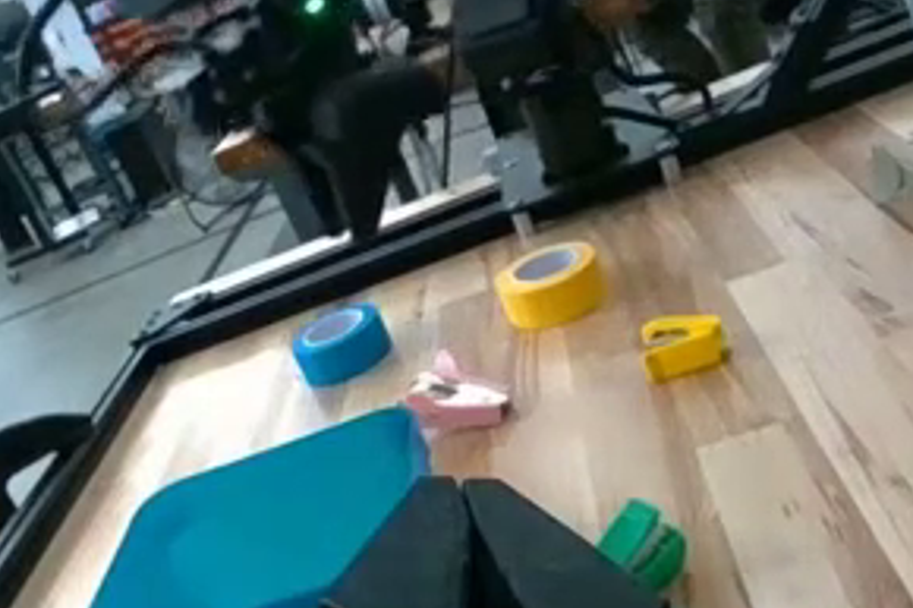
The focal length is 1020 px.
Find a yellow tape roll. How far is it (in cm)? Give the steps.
Location: (546, 285)
Opposite edges: (501, 303), (600, 270)
Span in the image = sqrt((600 - 501)**2 + (303 - 270)**2) = 104 px
True span ~ 5.8 cm
Distance from the camera = focal length * true span / span in the image = 1020 * 5.8 / 104 = 56.9 cm
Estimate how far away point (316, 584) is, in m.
0.449
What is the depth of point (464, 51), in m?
0.683
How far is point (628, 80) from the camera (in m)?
0.749
